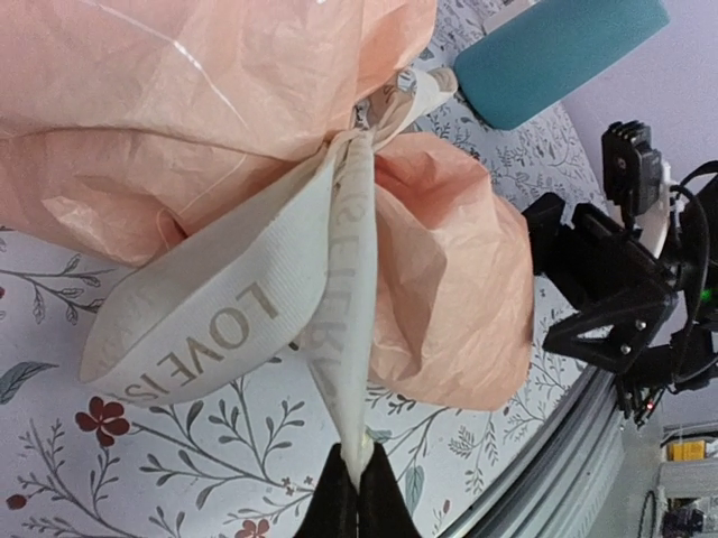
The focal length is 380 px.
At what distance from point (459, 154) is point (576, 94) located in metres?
0.720

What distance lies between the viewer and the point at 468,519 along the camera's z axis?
0.663 feet

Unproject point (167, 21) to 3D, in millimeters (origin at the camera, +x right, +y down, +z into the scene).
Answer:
(-41, -52, 64)

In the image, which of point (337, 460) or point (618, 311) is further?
point (618, 311)

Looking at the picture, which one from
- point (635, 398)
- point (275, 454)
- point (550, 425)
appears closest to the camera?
point (275, 454)

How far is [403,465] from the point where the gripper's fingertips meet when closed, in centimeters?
11.1

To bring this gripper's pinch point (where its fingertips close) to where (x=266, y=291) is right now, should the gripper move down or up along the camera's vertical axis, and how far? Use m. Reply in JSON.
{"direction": "up", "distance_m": 0.046}

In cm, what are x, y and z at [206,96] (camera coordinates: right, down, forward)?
(-3.5, -3.9, 7.9)

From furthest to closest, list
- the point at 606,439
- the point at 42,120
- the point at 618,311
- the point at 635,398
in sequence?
the point at 635,398, the point at 606,439, the point at 618,311, the point at 42,120

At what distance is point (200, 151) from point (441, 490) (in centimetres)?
21.4

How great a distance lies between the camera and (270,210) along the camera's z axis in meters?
0.090

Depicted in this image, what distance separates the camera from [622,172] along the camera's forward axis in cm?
19.0

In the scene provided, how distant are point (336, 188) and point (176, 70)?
0.172 ft

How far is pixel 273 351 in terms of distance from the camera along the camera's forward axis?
3.50 inches

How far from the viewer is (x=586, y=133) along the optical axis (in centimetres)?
64.6

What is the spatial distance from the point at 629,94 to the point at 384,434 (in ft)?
2.483

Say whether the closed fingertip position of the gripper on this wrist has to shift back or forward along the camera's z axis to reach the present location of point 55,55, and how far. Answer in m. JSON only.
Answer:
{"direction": "back", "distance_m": 0.036}

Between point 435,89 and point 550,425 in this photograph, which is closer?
point 435,89

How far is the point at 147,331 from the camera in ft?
0.270

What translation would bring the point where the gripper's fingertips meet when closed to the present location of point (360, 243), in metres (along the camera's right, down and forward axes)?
(0.001, -0.057, 0.001)

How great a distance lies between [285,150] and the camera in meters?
0.098

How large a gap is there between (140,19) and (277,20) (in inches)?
1.29

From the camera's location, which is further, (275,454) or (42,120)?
(275,454)

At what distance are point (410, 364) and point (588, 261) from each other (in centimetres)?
19.1

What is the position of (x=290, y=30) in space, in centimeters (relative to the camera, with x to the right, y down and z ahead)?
(-1.6, -5.7, 8.1)

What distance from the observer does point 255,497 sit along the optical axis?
13.7 cm

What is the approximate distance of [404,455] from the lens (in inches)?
7.39
